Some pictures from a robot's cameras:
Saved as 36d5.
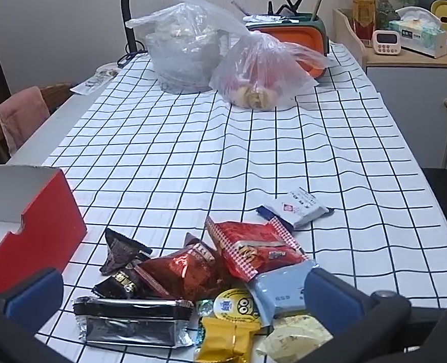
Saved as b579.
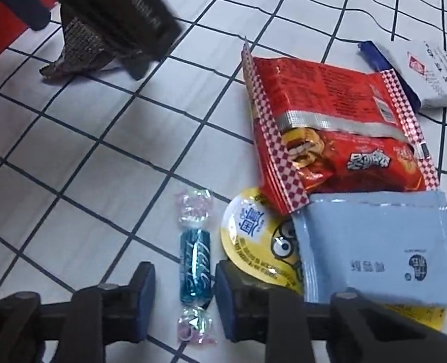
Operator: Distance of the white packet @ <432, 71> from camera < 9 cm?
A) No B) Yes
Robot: A
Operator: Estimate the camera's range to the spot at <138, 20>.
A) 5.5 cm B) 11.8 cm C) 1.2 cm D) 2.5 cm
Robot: B
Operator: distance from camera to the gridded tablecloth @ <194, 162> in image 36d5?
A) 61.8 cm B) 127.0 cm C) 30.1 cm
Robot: A
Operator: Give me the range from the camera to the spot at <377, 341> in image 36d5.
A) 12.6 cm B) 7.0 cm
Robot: B
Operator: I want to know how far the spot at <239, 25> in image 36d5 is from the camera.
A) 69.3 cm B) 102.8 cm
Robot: A
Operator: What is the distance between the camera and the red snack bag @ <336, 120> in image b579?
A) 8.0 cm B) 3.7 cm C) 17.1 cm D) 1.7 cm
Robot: C
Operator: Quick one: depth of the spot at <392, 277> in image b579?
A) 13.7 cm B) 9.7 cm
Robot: A
